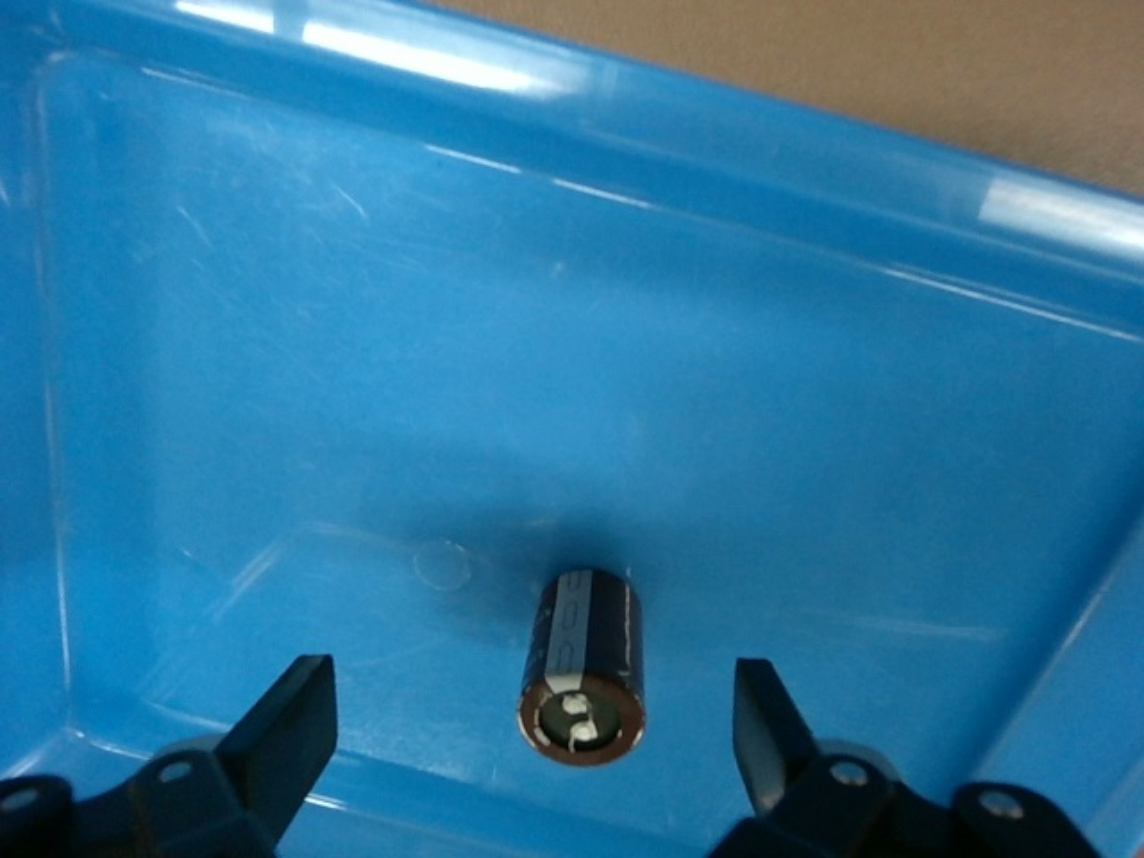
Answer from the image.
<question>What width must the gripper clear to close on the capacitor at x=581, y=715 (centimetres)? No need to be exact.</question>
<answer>3 centimetres.</answer>
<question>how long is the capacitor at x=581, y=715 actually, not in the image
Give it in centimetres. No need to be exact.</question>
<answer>5 centimetres.</answer>
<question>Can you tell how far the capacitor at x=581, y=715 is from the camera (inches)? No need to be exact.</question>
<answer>6 inches.</answer>
